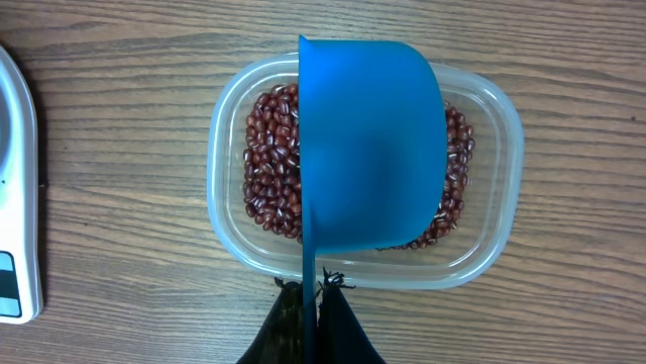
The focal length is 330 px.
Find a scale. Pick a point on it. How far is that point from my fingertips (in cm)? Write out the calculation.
Where the fingertips would meet: at (319, 301), depth ~ 9.5 cm
Scale: at (21, 294), depth ~ 23.9 cm
Forward = object depth - fingertip depth = 23.9 - 9.5 = 14.4 cm
Right of the fingertips ~ -22.0 cm
Down from the fingertips ~ 4.9 cm
Straight-line distance = sqrt(forward**2 + right**2 + down**2) = sqrt(14.4**2 + (-22.0)**2 + 4.9**2) = 26.7 cm
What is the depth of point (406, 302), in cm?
25.2
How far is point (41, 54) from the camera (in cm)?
23.0
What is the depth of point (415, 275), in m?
0.17
